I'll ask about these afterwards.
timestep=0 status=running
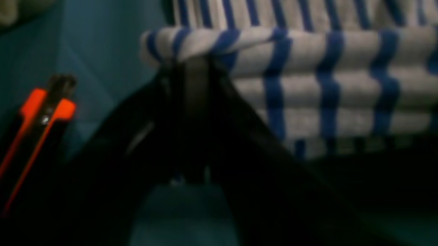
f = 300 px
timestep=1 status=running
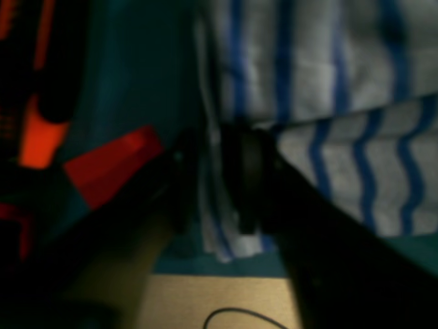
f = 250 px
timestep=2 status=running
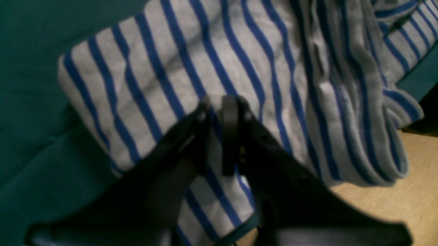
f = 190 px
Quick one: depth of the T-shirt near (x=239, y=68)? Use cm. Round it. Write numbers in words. thirteen centimetres
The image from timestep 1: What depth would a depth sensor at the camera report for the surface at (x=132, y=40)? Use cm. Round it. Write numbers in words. eleven centimetres
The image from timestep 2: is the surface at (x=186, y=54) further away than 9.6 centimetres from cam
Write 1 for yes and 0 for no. 1
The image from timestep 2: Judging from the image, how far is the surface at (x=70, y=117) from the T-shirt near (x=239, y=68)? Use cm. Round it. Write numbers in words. fifteen centimetres
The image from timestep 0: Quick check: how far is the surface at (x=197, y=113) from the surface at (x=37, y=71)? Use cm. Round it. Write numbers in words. eighteen centimetres
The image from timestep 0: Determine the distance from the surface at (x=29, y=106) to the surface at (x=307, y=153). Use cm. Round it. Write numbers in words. eighteen centimetres
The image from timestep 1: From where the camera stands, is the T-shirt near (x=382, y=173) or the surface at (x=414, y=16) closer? the surface at (x=414, y=16)
